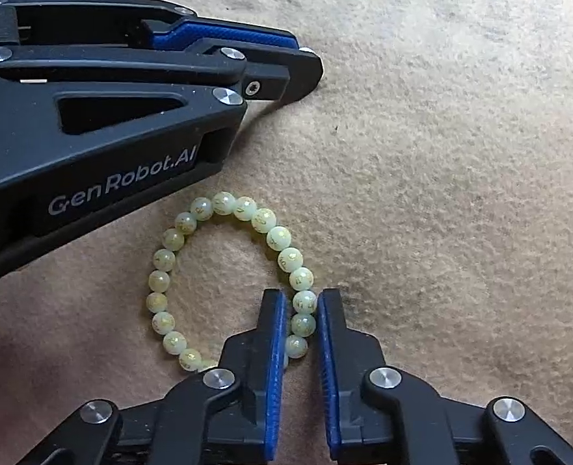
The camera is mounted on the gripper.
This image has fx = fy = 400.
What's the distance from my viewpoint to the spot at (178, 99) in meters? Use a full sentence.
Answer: The depth of the spot at (178, 99) is 0.076 m.
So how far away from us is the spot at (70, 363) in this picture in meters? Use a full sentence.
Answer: The camera is separated from the spot at (70, 363) by 0.136 m.
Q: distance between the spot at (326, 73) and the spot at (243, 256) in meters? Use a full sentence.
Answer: The segment joining the spot at (326, 73) and the spot at (243, 256) has a length of 0.073 m.
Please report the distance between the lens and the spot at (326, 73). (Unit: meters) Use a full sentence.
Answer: From the lens, the spot at (326, 73) is about 0.139 m away.
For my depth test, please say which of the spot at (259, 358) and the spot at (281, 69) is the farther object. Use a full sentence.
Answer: Comparing the spot at (281, 69) and the spot at (259, 358), the more distant object is the spot at (281, 69).
